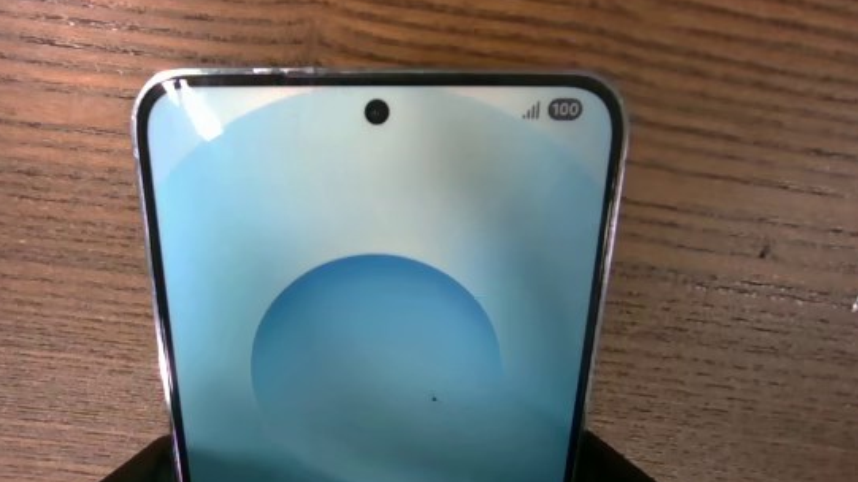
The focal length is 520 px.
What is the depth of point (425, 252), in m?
0.074
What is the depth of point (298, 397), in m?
0.079
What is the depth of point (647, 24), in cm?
7.7
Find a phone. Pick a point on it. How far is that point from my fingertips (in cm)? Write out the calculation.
Where the fingertips would meet: at (368, 463), depth ≈ 9.5 cm
Phone: at (381, 203), depth ≈ 7.2 cm
Ahead = object depth - fingertip depth = 7.2 - 9.5 = -2.3 cm
Right of the fingertips ≈ 0.2 cm
Down from the fingertips ≈ -4.5 cm
Distance = sqrt(ahead^2 + right^2 + down^2) = sqrt((-2.3)^2 + 0.2^2 + (-4.5)^2) = 5.1 cm
